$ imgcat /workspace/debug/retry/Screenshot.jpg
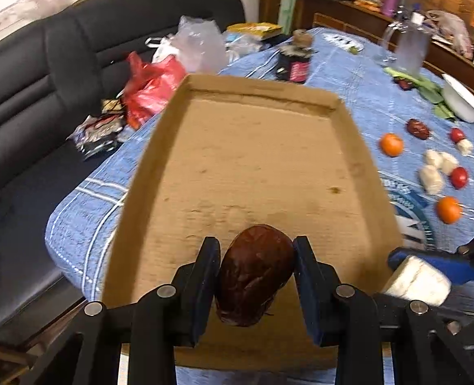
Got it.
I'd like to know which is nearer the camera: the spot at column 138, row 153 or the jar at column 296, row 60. spot at column 138, row 153
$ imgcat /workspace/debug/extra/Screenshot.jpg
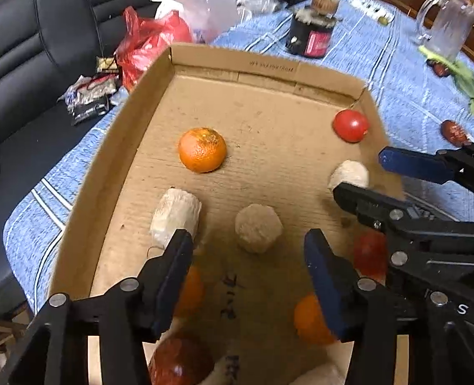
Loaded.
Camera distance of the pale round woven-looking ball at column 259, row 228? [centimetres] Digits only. 15.1
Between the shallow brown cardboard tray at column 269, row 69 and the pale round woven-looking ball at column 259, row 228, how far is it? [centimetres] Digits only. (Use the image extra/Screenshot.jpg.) 15.8
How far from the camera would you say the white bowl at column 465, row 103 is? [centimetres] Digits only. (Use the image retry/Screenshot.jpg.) 33.9
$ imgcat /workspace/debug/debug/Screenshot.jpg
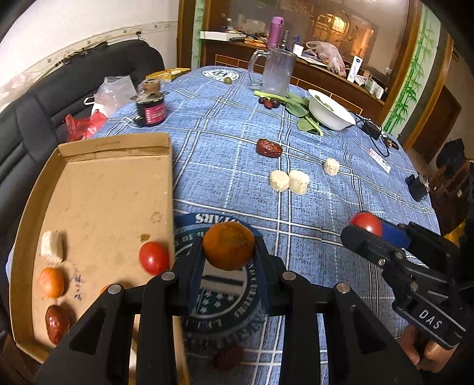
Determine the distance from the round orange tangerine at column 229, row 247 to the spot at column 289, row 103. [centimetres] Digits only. 44.3
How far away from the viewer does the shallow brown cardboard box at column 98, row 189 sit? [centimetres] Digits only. 20.2
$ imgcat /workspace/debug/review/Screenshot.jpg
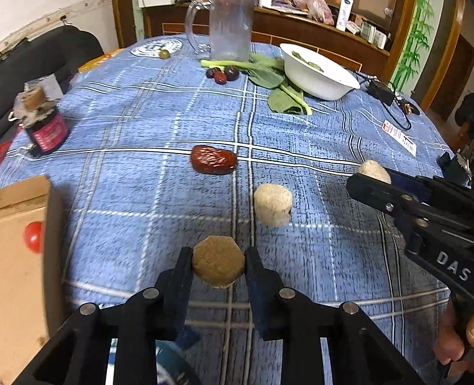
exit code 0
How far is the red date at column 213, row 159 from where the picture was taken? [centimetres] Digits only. 18.8
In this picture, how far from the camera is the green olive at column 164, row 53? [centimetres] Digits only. 36.3
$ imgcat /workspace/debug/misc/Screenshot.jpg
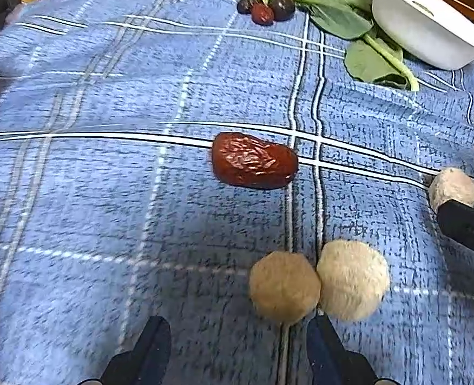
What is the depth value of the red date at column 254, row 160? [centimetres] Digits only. 15.8
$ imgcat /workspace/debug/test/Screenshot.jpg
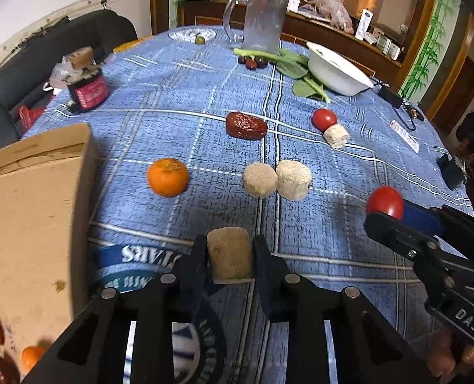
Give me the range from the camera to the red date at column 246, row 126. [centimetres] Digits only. 19.1
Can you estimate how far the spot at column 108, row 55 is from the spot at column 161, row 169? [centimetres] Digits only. 101.3
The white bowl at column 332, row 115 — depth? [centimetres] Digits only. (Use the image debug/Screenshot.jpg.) 34.7
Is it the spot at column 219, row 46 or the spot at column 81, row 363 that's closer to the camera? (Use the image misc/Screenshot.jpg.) spot at column 81, row 363
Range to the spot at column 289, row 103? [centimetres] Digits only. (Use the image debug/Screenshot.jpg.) 41.5
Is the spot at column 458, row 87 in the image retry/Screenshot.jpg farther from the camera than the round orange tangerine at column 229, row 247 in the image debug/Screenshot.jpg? yep
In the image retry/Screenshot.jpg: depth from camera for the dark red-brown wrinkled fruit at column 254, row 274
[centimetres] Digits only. 10.0
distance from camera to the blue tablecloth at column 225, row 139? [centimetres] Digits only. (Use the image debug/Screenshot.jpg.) 29.7
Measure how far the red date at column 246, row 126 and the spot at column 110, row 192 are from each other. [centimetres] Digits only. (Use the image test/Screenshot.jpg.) 14.3
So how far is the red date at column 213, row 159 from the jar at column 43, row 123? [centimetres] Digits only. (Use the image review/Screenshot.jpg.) 22.0
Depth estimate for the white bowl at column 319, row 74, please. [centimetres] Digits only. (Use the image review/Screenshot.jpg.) 26.0
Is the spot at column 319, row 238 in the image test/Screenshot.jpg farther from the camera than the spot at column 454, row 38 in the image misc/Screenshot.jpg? nope
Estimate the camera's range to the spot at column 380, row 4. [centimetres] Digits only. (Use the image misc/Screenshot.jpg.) 26.0
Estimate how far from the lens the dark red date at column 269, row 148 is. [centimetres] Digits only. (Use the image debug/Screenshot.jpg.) 27.8
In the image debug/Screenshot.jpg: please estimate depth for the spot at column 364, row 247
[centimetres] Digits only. 9.4
